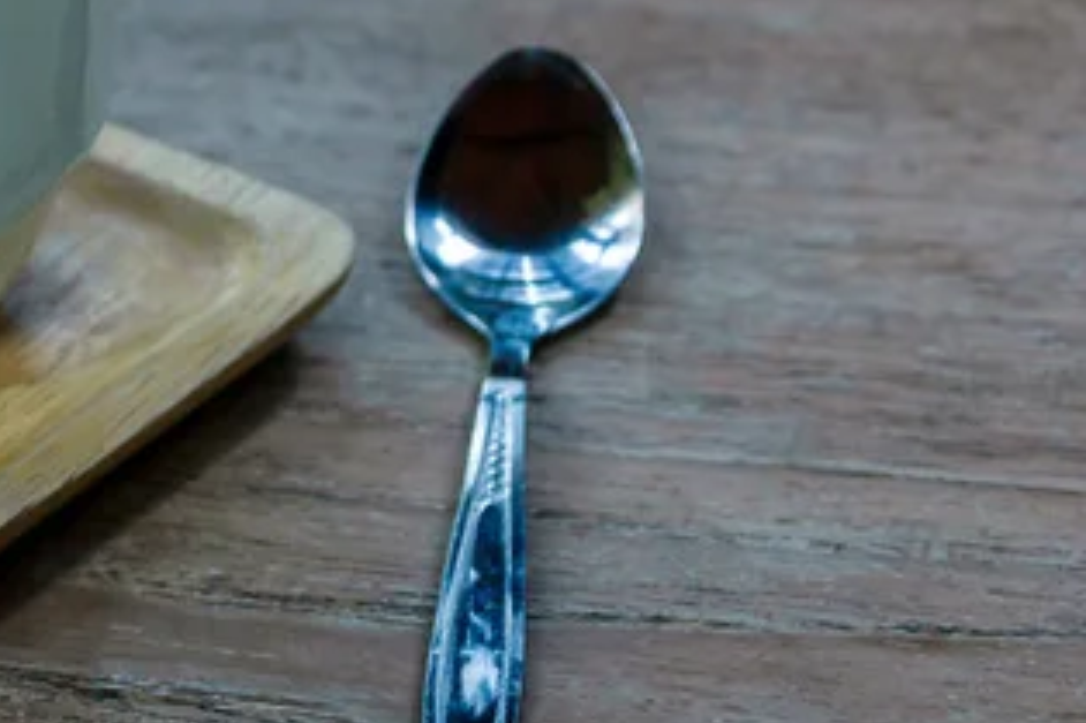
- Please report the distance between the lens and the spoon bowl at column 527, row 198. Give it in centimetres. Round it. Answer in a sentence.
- The z-distance from the camera to the spoon bowl at column 527, row 198 is 49 cm.
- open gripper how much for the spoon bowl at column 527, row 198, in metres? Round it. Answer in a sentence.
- A grasp on the spoon bowl at column 527, row 198 requires a jaw opening of about 0.03 m.
